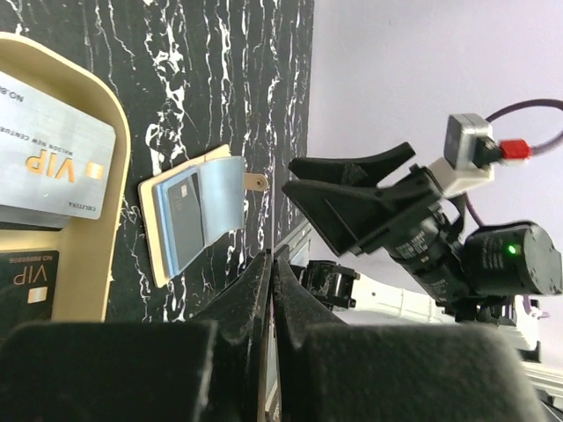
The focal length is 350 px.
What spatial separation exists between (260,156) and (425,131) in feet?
1.36

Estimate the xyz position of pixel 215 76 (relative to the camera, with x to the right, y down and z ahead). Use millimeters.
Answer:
(-66, -152, 380)

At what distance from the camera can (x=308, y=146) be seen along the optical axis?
82.4cm

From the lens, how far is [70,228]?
213 mm

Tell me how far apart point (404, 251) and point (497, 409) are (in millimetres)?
307

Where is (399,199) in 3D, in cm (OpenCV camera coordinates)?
(9.9, -1.1, 27.4)

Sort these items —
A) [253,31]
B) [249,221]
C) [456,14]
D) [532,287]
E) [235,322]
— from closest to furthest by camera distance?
1. [235,322]
2. [532,287]
3. [253,31]
4. [249,221]
5. [456,14]

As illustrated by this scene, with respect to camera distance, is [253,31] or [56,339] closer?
[56,339]

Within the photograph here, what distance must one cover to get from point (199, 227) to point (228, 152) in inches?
4.36

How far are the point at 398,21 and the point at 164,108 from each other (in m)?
0.62

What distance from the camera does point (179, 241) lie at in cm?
33.0

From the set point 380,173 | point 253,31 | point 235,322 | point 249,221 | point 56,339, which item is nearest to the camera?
point 56,339

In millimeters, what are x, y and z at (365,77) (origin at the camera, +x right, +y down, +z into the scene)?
(198, -297, 752)

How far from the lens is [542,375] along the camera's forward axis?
2.516 feet

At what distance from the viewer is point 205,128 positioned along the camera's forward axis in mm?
374

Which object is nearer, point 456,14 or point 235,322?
point 235,322

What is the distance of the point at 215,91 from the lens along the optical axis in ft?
1.26

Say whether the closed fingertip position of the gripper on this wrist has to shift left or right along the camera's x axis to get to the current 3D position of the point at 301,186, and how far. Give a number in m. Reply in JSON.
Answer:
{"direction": "right", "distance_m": 0.024}

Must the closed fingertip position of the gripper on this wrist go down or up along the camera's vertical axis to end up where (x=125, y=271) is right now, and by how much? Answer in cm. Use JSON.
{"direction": "down", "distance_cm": 2.9}

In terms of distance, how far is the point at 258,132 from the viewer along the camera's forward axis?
0.51 m

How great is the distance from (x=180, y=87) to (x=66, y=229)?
175 millimetres

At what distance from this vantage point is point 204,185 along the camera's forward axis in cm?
36.5

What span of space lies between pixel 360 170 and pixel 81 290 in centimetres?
25.8

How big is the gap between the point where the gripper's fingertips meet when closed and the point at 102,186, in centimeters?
11.8

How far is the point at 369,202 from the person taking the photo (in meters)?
0.29

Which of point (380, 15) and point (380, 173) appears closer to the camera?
point (380, 173)

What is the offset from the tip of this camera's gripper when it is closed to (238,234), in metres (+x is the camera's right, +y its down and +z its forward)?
(-0.049, 0.011, 0.340)
